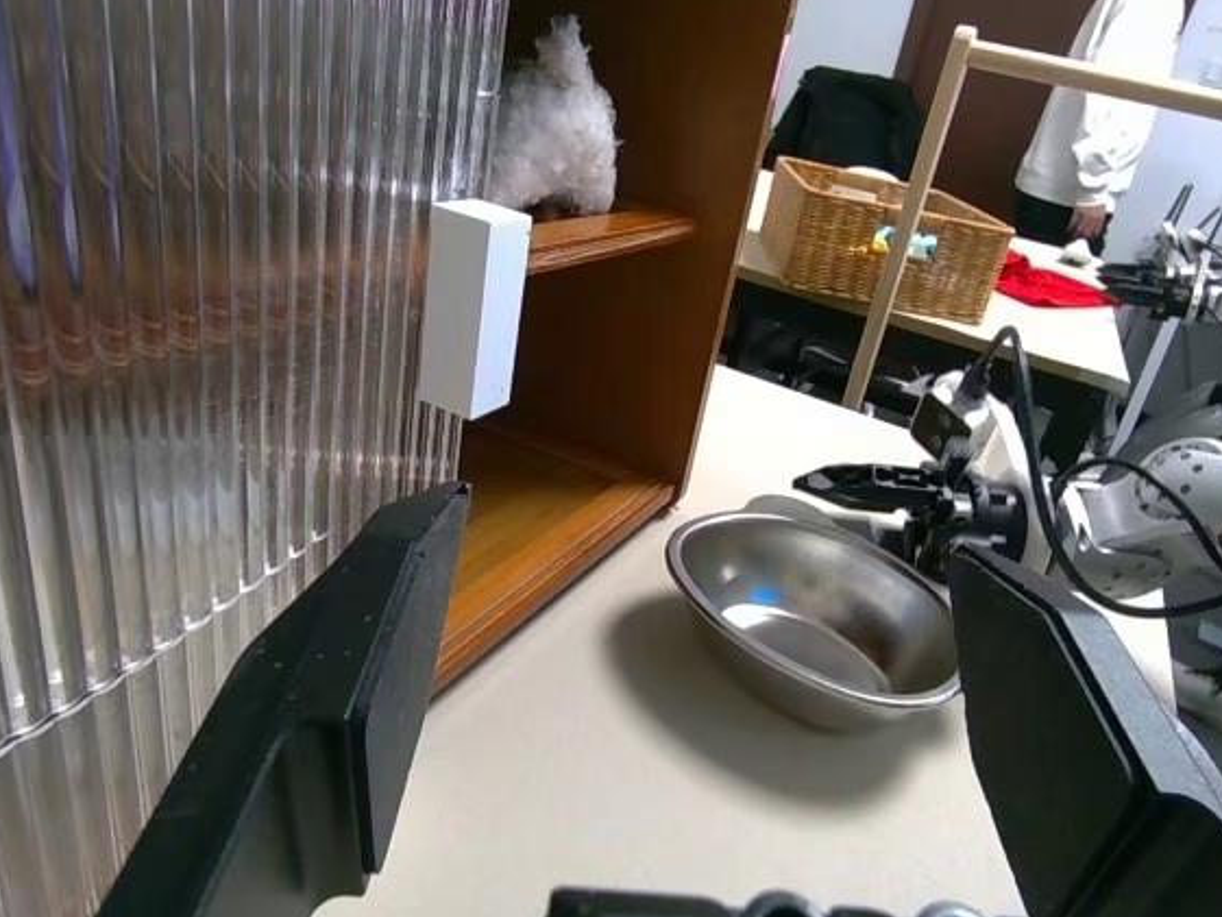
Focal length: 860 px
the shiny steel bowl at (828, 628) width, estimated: 14 centimetres
